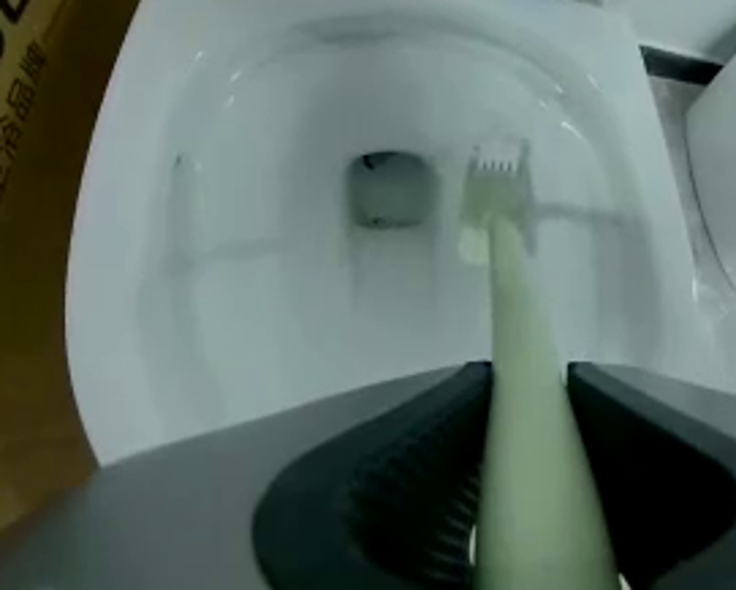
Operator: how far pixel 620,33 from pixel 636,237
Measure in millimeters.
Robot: 166 millimeters
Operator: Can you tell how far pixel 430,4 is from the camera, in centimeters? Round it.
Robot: 23 centimeters
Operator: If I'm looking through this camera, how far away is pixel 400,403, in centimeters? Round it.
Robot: 9 centimeters
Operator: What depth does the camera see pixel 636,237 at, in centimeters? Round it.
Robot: 22 centimeters
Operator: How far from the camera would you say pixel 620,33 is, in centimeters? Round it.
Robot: 23 centimeters
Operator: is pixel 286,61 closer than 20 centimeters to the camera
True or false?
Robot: False
